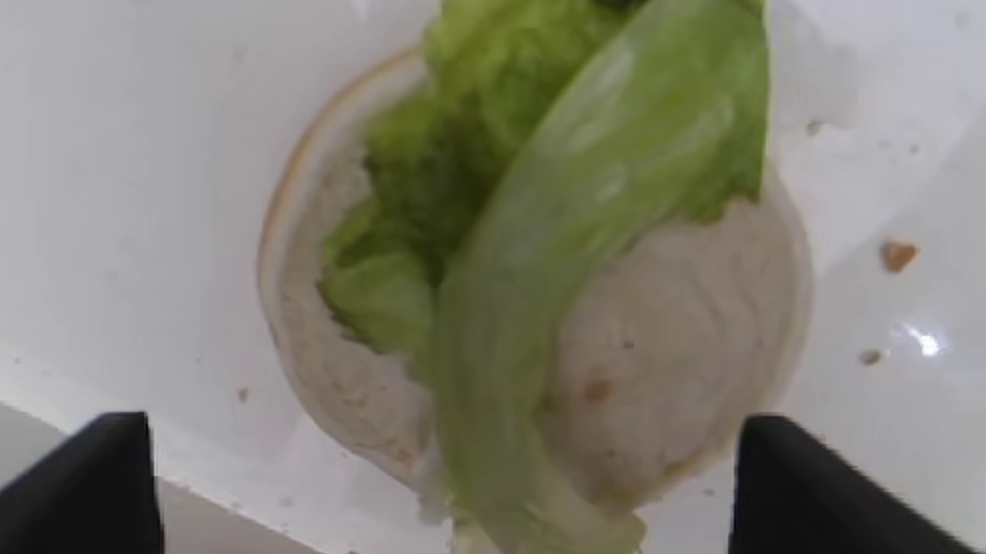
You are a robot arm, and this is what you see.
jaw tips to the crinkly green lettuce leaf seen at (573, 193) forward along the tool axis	3.1 centimetres
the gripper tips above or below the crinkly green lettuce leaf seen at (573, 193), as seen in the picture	below
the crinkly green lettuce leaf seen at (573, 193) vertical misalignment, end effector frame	2.8 centimetres up
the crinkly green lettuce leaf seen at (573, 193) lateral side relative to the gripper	right
